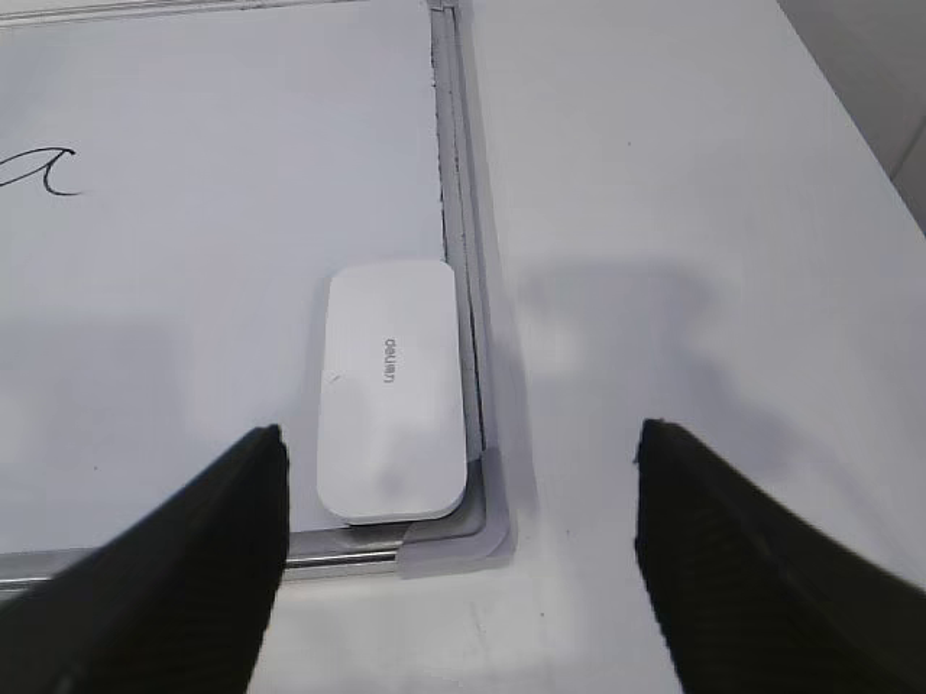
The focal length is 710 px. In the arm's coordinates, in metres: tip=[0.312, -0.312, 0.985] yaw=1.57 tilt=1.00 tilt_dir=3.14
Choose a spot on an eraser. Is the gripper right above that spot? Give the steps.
Eraser: at (394, 388)
Where the gripper would land: (453, 647)
Gap right in the image ≈ -0.024 m
Gap up in the image ≈ 0.097 m
Image right, in the arm's axes = (cos(yaw), sin(yaw)) = (cos(1.57), sin(1.57)) = (0.001, 1.000)
Image up, in the arm's axes = (-sin(yaw), cos(yaw)) = (-1.000, 0.001)
Move = gap right × image right + gap up × image up = -0.024 × (0.001, 1.000) + 0.097 × (-1.000, 0.001) = (-0.097, -0.024) m
Target = tip + move = (0.312, -0.312) + (-0.097, -0.024) = (0.215, -0.336) m
Length of the move = √((-0.097)² + (-0.024)²) = 0.100 m
Lined up (within 0.02 m)? 0.100 ≥ 0.02, so no
